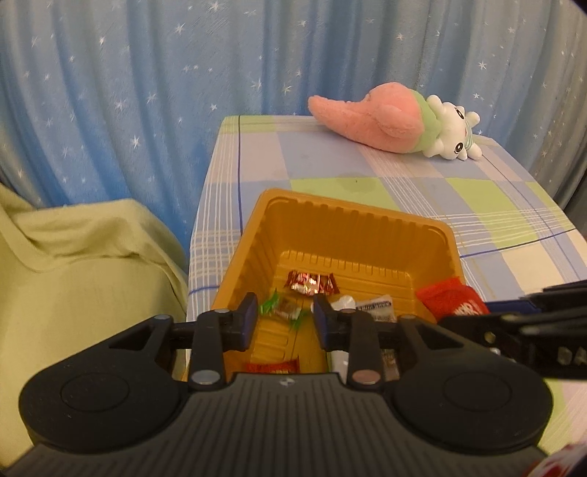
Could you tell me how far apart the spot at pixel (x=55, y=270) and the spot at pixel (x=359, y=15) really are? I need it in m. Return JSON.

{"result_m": 1.145}

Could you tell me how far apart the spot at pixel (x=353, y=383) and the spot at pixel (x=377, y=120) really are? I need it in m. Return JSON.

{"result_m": 0.460}

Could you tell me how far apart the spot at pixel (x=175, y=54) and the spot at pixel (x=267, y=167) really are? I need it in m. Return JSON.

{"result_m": 0.383}

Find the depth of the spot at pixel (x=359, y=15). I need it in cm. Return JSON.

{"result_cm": 50.4}

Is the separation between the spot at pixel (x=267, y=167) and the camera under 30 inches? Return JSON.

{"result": true}

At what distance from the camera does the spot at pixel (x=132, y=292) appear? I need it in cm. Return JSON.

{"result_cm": 63.1}

